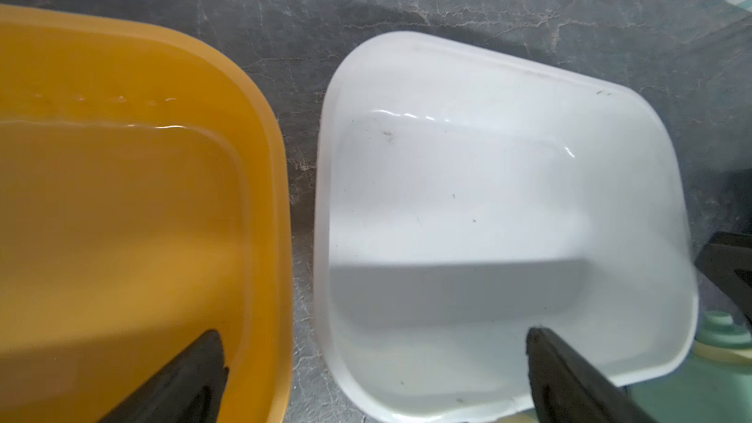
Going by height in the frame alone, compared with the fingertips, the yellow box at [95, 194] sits higher.
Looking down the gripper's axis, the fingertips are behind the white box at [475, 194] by 13 centimeters.
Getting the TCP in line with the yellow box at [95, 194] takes 13 centimeters to the left and 1 centimeter up.
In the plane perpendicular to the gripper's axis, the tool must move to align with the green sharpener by 22 centimeters to the right and 12 centimeters down.
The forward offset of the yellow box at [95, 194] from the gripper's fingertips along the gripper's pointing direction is 7 centimeters.
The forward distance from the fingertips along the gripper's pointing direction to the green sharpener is 5 centimeters.
